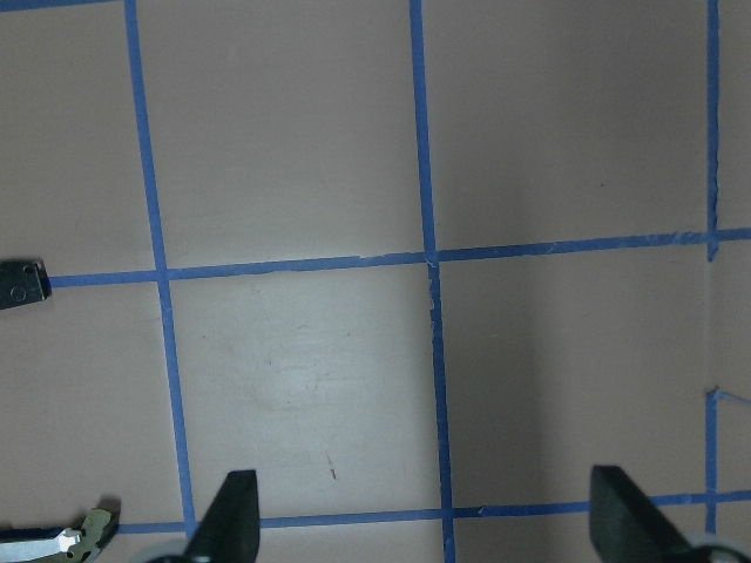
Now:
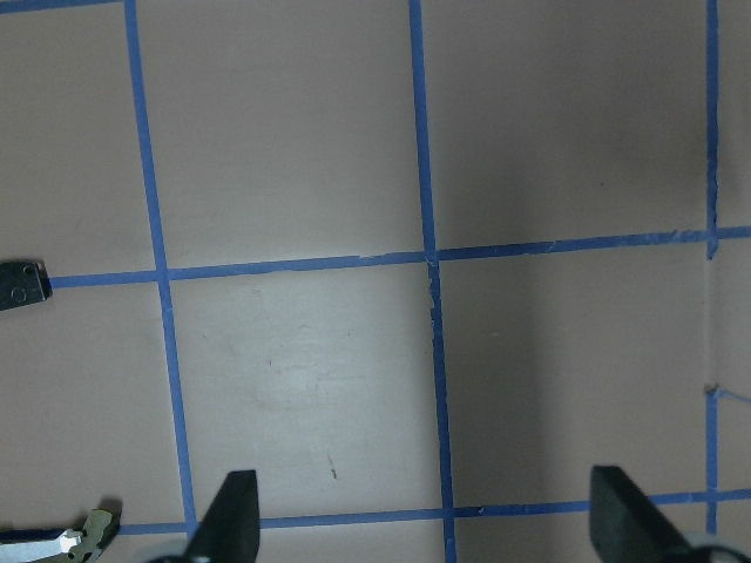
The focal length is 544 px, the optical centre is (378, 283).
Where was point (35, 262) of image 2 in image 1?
[35, 261]
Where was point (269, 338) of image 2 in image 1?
[268, 338]
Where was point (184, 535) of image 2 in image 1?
[184, 535]
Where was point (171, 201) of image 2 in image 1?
[171, 200]
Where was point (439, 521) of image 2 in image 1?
[438, 521]
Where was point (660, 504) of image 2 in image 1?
[659, 505]
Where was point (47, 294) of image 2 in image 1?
[46, 294]
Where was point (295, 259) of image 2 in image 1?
[295, 259]
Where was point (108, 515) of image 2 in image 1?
[107, 514]
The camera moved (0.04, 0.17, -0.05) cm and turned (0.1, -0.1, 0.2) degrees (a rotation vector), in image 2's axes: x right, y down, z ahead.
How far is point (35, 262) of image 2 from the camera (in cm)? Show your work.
In image 1: (35, 261)
Lens distortion: small
Without the rotation = (35, 261) rotated by (-0.1, 0.1, -0.2) degrees = (36, 263)
Disparity in x = 36 - 35 = 1 px, too small to triangulate
Estimated depth ~ 48.7 cm
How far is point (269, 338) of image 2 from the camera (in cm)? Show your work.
In image 1: (268, 338)
Lens distortion: small
Without the rotation = (268, 338) rotated by (-0.1, 0.1, -0.2) degrees = (269, 339)
Disparity in y = 339 - 338 = 1 px, too small to triangulate
Estimated depth ~ 49.1 cm
